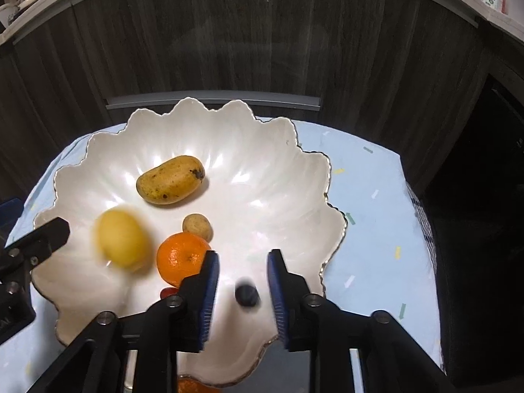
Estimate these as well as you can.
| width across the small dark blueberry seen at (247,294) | 0.019 m |
